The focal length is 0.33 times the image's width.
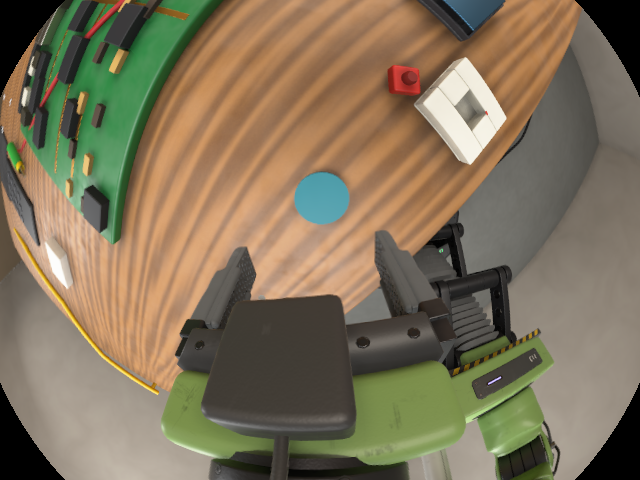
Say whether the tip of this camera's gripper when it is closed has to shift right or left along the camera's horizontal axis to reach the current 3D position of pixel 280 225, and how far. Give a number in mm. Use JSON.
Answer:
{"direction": "left", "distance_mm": 40}

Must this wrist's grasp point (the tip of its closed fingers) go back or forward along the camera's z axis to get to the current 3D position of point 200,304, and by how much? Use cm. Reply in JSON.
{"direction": "back", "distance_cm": 5.9}

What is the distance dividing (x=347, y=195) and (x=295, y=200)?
0.06 metres

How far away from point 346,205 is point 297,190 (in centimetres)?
5.6

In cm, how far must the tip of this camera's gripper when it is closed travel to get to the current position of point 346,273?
13.7

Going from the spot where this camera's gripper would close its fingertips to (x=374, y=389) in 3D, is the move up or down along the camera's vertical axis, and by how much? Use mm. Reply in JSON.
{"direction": "down", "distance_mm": 30}

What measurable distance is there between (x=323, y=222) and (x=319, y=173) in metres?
0.06

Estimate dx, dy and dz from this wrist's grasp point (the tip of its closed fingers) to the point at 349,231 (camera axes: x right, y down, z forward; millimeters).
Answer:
(42, -21, 94)

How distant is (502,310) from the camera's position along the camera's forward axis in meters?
0.36

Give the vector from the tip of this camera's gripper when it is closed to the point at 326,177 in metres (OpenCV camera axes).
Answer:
(0.013, -0.076, 0.056)

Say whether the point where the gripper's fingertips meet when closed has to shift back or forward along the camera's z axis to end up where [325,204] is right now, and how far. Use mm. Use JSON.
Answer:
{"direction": "forward", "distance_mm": 71}

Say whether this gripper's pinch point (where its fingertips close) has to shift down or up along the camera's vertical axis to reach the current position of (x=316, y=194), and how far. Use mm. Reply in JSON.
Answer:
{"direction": "up", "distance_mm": 60}

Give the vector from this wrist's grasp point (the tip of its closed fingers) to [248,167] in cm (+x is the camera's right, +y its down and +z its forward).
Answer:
(-7.1, -8.9, 5.3)

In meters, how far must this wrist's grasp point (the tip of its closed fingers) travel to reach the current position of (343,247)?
0.11

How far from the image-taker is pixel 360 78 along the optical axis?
6.53 inches

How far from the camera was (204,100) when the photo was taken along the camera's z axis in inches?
6.63

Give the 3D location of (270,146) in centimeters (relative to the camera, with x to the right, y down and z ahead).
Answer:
(-5.1, -9.7, 20.0)

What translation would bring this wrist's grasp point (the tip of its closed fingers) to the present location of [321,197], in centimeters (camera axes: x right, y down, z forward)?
(0.8, -5.7, 6.7)

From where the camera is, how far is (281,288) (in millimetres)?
295

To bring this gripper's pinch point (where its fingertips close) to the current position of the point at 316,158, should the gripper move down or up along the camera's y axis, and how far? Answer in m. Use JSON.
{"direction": "up", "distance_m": 0.096}
